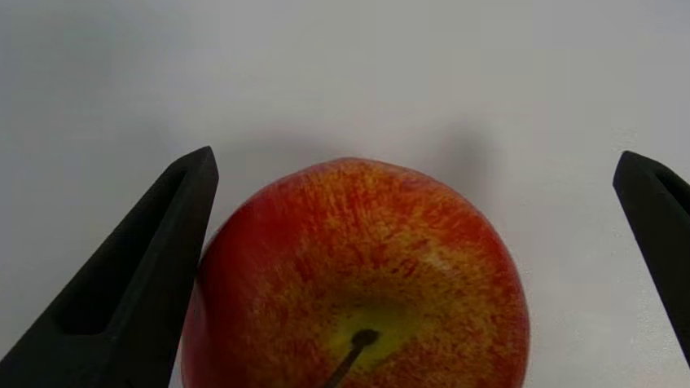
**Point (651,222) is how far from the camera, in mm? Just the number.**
103

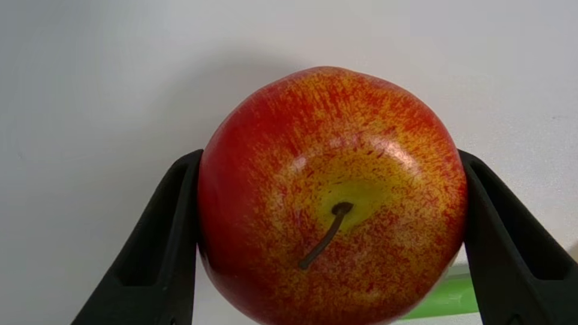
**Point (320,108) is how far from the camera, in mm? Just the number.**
88

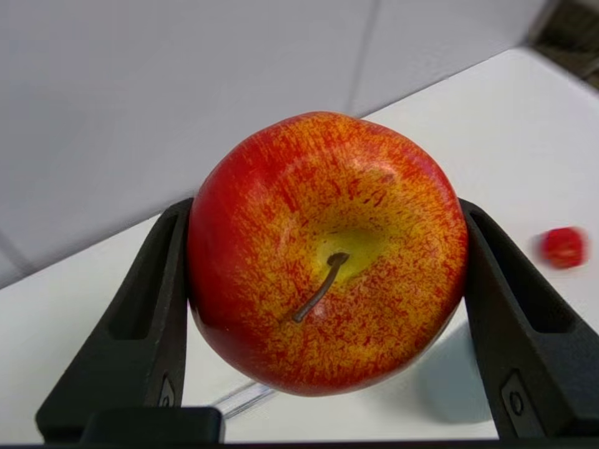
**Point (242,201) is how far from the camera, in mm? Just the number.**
87

